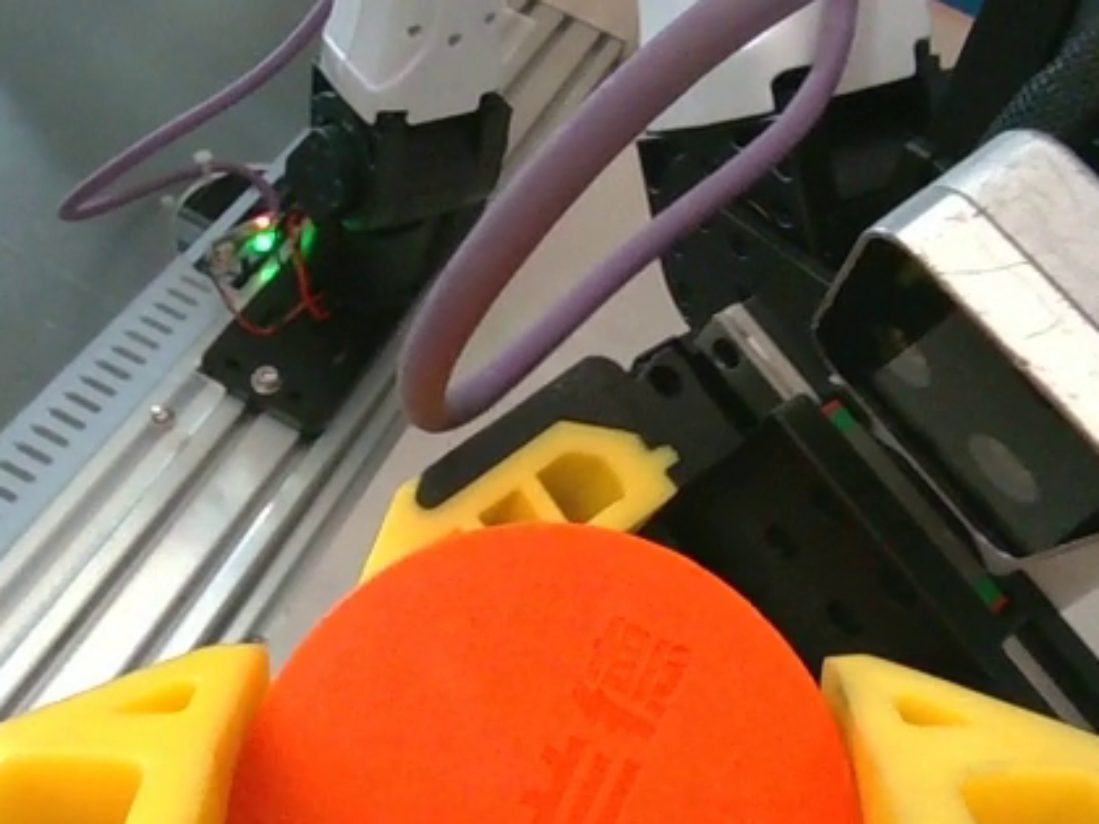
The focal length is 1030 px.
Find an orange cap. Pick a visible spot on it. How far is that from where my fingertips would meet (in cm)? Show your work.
Where the fingertips would meet: pixel (551, 712), depth ~ 9.4 cm
Orange cap: pixel (545, 752), depth ~ 7.9 cm
Ahead = object depth - fingertip depth = 7.9 - 9.4 = -1.5 cm
Right of the fingertips ~ -0.1 cm
Down from the fingertips ~ -0.2 cm
Straight-line distance = sqrt(ahead**2 + right**2 + down**2) = sqrt((-1.5)**2 + (-0.1)**2 + (-0.2)**2) = 1.5 cm
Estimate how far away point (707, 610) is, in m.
0.085
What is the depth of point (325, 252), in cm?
50.0
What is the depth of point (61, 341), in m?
0.491
